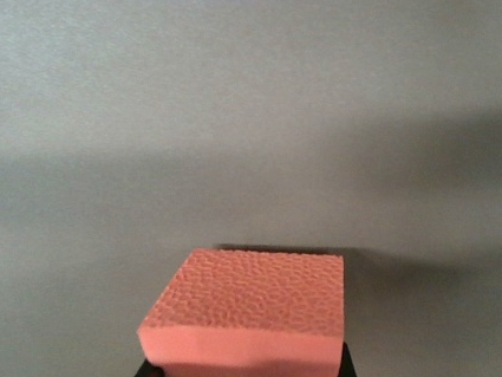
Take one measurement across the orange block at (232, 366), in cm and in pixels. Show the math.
Physical size: about 5.3 cm
Opposite edges: (162, 366), (338, 366)
Apparent size = 338 - 162 = 176 px
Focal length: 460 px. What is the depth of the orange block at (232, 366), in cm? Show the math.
Distance from the camera = focal length * physical size / apparent size = 460 * 5.3 / 176 = 13.9 cm
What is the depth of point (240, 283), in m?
0.15
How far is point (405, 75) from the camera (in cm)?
17.2
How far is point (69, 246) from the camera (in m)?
0.20
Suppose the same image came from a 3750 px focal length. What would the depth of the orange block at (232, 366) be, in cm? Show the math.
Distance from the camera = focal length * physical size / apparent size = 3750 * 5.3 / 176 = 112.9 cm
